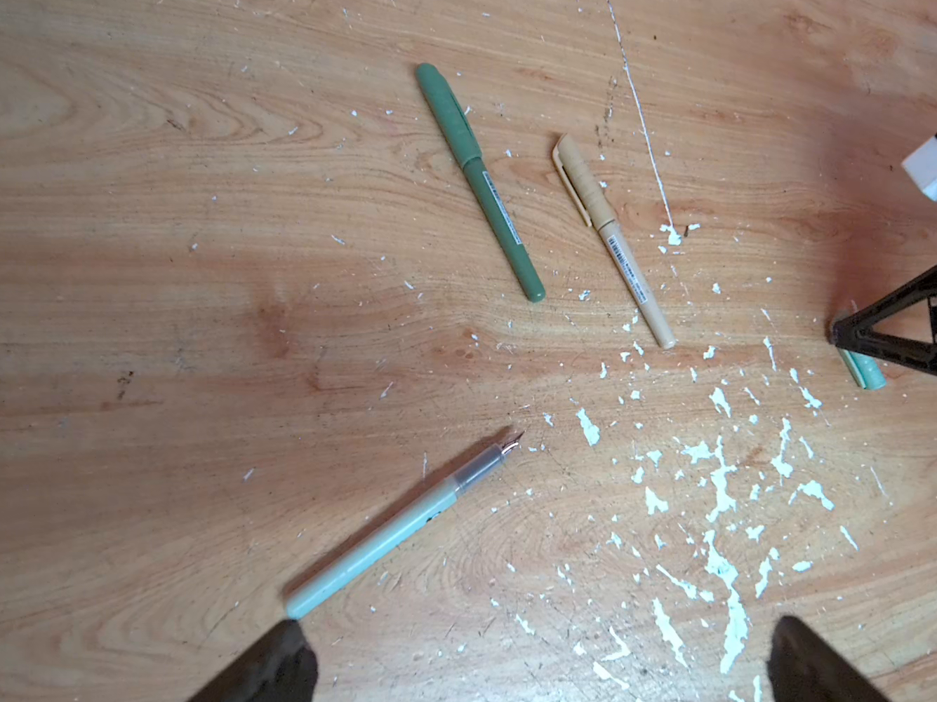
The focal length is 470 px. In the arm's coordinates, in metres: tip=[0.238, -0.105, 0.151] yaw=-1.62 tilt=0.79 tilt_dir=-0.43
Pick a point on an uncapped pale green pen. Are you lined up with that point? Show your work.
Uncapped pale green pen: at (404, 527)
Going straight down, the gripper lands at: (422, 566)
Error right in the image ≈ -0.010 m
Error up in the image ≈ 0.018 m
Image right, in the arm's axes = (cos(yaw), sin(yaw)) = (cos(-1.62), sin(-1.62)) = (-0.049, -0.999)
Image up, in the arm's axes = (-sin(yaw), cos(yaw)) = (0.999, -0.049)
Move = error right × image right + error up × image up = -0.010 × (-0.049, -0.999) + 0.018 × (0.999, -0.049) = (0.018, 0.009) m
Target = tip + move = (0.238, -0.105) + (0.018, 0.009) = (0.256, -0.096) m
Length of the move = √(0.018² + 0.009²) = 0.02012 m
Lined up (within 0.02 m)? 0.02012 ≥ 0.02, so no
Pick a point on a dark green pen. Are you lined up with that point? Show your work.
Dark green pen: at (481, 179)
Going straight down, the gripper lands at: (422, 566)
Error right in the image ≈ 0.021 m
Error up in the image ≈ 0.190 m
Image right, in the arm's axes = (cos(yaw), sin(yaw)) = (cos(-1.62), sin(-1.62)) = (-0.049, -0.999)
Image up, in the arm's axes = (-sin(yaw), cos(yaw)) = (0.999, -0.049)
Move = error right × image right + error up × image up = 0.021 × (-0.049, -0.999) + 0.190 × (0.999, -0.049) = (0.189, -0.030) m
Target = tip + move = (0.238, -0.105) + (0.189, -0.030) = (0.427, -0.135) m
Length of the move = √(0.189² + (-0.030)²) = 0.191 m
Lined up (within 0.02 m)? 0.191 ≥ 0.02, so no
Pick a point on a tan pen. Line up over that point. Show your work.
Tan pen: at (615, 241)
Going straight down, the gripper lands at: (422, 566)
Error right in the image ≈ 0.105 m
Error up in the image ≈ 0.171 m
Image right, in the arm's axes = (cos(yaw), sin(yaw)) = (cos(-1.62), sin(-1.62)) = (-0.049, -0.999)
Image up, in the arm's axes = (-sin(yaw), cos(yaw)) = (0.999, -0.049)
Move = error right × image right + error up × image up = 0.105 × (-0.049, -0.999) + 0.171 × (0.999, -0.049) = (0.166, -0.113) m
Target = tip + move = (0.238, -0.105) + (0.166, -0.113) = (0.404, -0.218) m
Length of the move = √(0.166² + (-0.113)²) = 0.201 m
Lined up to begin with (within 0.02 m)? 0.201 ≥ 0.02, so no
